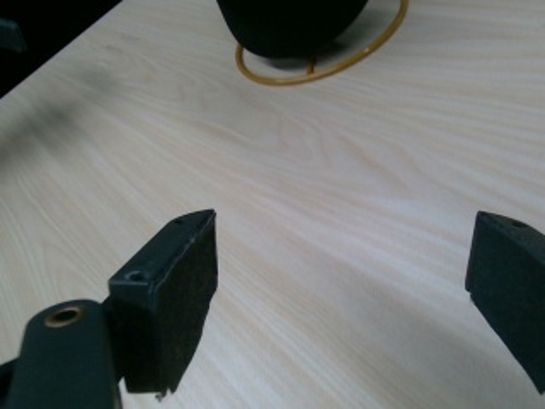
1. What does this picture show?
It shows a robot gripper's dark jaws open above a pale wood-grain surface, with a black object and a curved yellow-brown rod or ring at the top edge.
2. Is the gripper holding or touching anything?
No, the gripper's jaws are open with nothing between them.
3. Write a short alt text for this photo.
Open black gripper jaws over a light wood-grain tabletop, with a dark object partly in view at the top.
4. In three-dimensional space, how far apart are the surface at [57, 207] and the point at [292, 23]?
About 25.5 centimeters, straight-line.
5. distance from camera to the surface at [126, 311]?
Close to 6.8 centimeters.
